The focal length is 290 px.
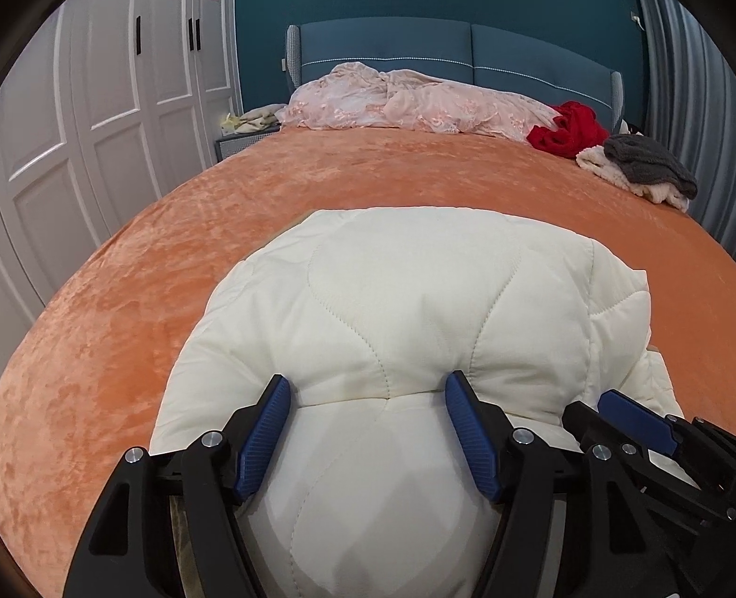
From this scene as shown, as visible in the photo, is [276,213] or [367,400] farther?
[276,213]

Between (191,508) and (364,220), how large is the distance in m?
0.147

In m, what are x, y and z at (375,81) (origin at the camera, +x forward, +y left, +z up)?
(0.927, -0.027, 0.870)

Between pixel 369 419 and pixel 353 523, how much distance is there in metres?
0.039

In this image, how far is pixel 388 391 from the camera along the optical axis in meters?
0.105

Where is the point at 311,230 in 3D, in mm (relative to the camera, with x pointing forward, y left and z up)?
(163, 32, 40)

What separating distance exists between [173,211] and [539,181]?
0.676 metres

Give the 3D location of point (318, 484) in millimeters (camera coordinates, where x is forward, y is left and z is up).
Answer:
(77, 15, -58)

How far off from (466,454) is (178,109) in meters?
1.624

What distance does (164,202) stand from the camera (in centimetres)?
43.9

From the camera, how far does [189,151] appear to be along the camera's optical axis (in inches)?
44.97

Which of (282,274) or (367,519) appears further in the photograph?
(282,274)

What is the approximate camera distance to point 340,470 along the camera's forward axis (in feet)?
0.265

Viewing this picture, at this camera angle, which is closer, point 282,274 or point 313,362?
point 313,362

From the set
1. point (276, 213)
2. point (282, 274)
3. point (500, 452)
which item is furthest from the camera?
point (276, 213)

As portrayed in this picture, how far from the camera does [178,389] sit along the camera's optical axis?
0.333 feet

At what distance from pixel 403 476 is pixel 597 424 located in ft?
0.285

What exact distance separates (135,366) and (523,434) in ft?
0.797

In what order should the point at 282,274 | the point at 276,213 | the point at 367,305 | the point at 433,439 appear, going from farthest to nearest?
1. the point at 276,213
2. the point at 282,274
3. the point at 367,305
4. the point at 433,439

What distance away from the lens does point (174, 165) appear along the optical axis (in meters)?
1.063

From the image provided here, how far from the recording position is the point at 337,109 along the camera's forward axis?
0.932 meters

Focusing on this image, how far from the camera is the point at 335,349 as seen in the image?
107mm

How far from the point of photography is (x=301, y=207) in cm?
36.0
